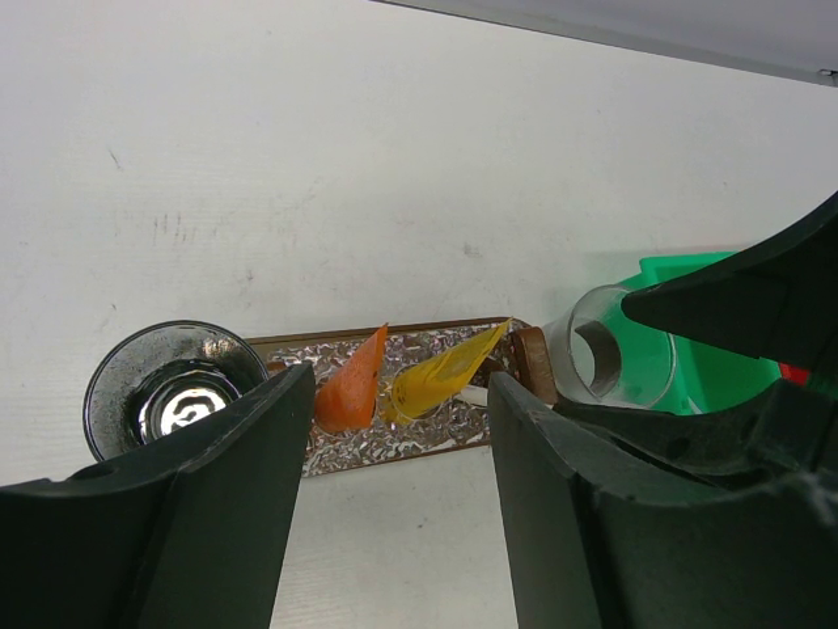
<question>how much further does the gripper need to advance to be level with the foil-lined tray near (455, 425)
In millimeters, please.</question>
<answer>That'd be 74 mm.</answer>
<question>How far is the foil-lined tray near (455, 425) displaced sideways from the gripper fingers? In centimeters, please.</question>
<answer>2.8 cm right.</answer>
